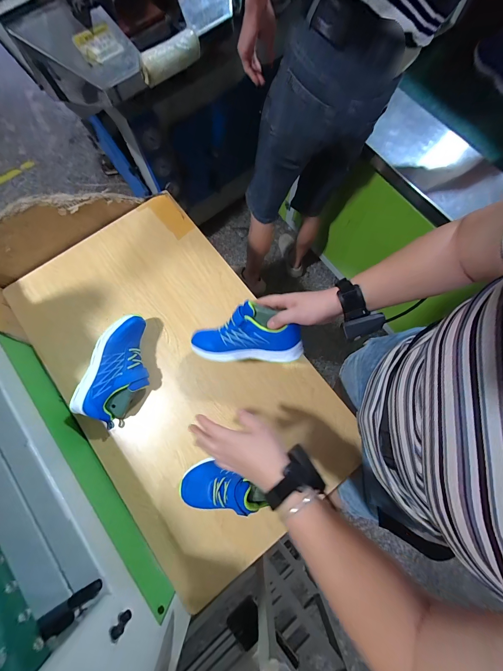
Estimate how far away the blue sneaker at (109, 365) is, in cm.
54.9
